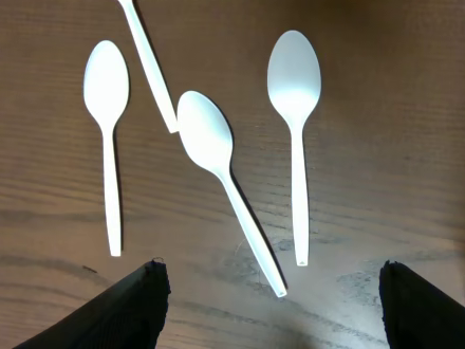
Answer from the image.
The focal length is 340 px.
How far ahead along the tool axis is the spoons located at 293,127 from the TCP in m? Number only.
0.161
Is the spoons located at 293,127 right of the gripper or left of it?
right
